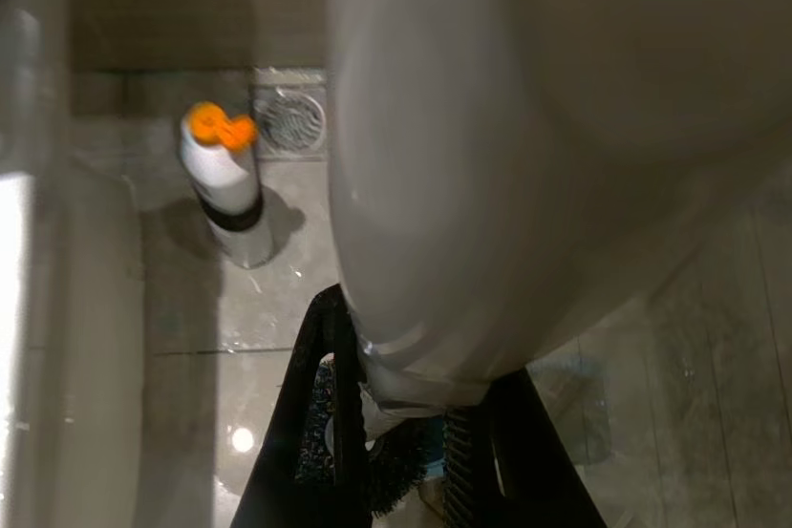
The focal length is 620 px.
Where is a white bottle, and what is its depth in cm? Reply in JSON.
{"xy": [218, 136], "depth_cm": 50.4}
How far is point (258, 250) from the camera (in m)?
0.701
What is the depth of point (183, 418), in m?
0.719
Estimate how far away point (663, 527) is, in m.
0.687
